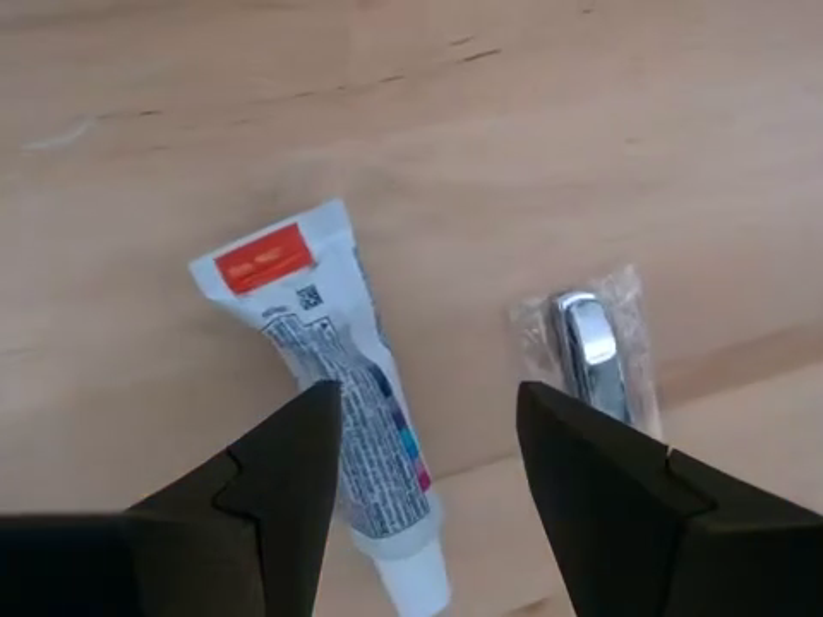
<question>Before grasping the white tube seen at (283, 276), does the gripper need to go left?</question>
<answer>Yep</answer>
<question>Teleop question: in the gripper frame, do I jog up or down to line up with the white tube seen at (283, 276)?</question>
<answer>Shift up.</answer>
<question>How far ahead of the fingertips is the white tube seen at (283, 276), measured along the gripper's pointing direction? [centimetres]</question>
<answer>1.7 centimetres or so.</answer>
